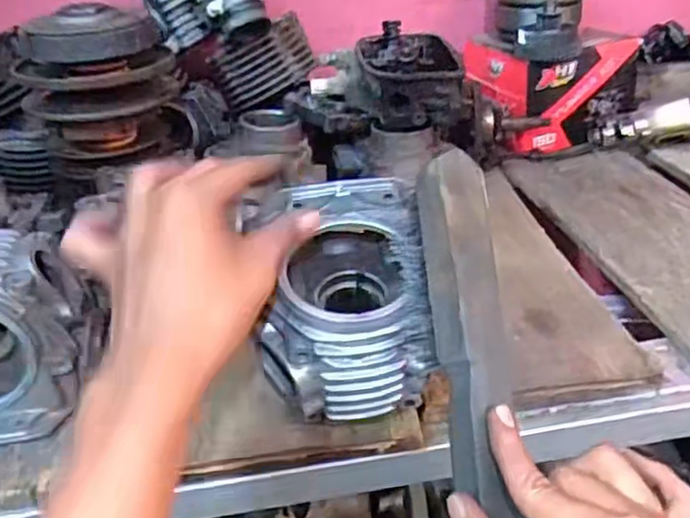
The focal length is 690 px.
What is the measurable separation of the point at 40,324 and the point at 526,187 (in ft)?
1.735

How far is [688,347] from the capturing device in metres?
0.504

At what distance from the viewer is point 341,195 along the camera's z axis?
0.432 m

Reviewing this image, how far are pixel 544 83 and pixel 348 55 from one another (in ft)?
0.764

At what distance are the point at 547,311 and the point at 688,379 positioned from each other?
4.42 inches

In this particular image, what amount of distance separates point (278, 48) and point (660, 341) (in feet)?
1.610

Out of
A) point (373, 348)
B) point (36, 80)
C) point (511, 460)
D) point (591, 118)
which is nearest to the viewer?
point (511, 460)

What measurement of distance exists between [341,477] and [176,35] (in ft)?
1.838

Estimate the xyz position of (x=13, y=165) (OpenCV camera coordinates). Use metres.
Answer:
(-0.368, -0.103, 0.777)

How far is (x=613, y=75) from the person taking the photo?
0.822 metres

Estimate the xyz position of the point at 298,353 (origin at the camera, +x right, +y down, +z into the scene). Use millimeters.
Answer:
(-27, 55, 401)

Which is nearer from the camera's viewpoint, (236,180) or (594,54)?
(236,180)

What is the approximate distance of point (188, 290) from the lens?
1.102ft

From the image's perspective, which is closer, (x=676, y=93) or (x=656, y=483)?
(x=656, y=483)

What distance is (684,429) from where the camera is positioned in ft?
1.532

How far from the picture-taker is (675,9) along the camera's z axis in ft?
3.299

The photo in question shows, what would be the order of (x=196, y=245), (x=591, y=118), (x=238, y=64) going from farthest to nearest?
(x=591, y=118) → (x=238, y=64) → (x=196, y=245)

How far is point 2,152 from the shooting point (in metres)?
0.764

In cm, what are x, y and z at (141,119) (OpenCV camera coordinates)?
(-19.8, -13.5, 67.7)

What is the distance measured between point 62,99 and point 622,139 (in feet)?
1.998

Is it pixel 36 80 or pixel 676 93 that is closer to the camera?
pixel 36 80

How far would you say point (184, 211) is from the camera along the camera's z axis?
34.6cm

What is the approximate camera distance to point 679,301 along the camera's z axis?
551 mm
